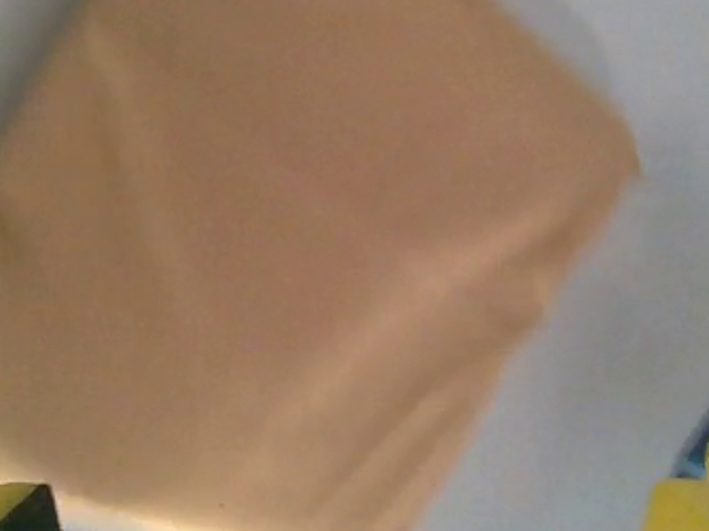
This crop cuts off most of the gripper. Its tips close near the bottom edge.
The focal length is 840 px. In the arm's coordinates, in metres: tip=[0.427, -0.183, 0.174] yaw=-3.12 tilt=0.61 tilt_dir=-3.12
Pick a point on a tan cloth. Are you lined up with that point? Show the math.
Tan cloth: at (295, 185)
Where the gripper would land if lowered straight down: (16, 167)
Offset right in the picture ≈ 0.064 m
Offset up in the picture ≈ -0.015 m
Picture right, in the arm's axes = (cos(yaw), sin(yaw)) = (cos(-3.12), sin(-3.12)) = (-1.000, -0.022)
Picture up, in the arm's axes = (-sin(yaw), cos(yaw)) = (0.022, -1.000)
Move = offset right * picture right + offset up * picture up = 0.064 * (-1.000, -0.022) + (-0.015) * (0.022, -1.000) = (-0.064, 0.014) m
Goal = tip + move = (0.427, -0.183) + (-0.064, 0.014) = (0.363, -0.169) m
Length of the move = sqrt((-0.064)^2 + 0.014^2) = 0.066 m
Lined up (within 0.02 m)? 0.066 >= 0.02, so no
